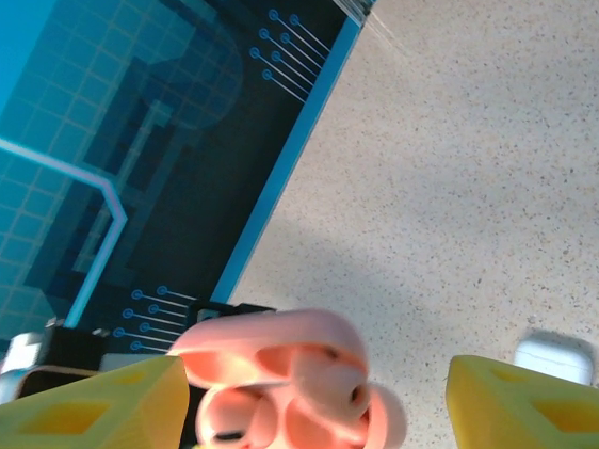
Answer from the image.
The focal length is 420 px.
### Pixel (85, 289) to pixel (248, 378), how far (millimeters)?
The distance is about 649 millimeters.

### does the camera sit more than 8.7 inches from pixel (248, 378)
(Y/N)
N

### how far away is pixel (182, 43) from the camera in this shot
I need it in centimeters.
It's about 65.1 centimeters away.

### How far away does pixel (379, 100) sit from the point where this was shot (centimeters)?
64.0 centimeters or so.

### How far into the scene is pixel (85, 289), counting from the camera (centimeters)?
Depth: 67.4 centimeters.

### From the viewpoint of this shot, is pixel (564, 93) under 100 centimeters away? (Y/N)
Y

